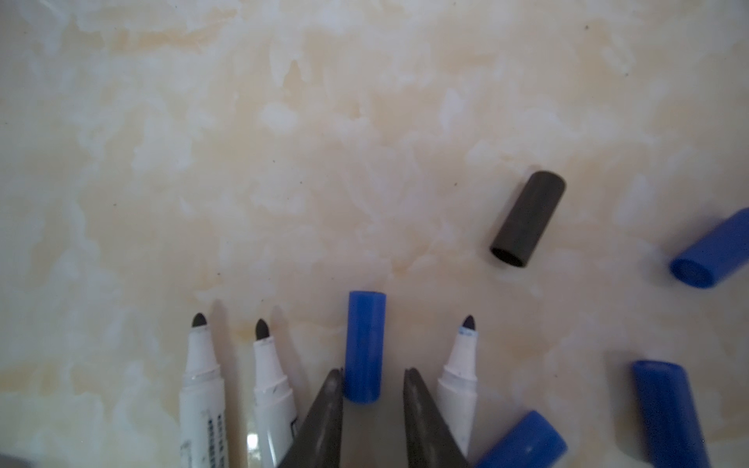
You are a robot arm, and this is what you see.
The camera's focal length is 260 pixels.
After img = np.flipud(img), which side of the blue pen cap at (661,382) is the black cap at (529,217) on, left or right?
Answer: left
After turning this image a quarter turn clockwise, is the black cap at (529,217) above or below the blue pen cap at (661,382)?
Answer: above
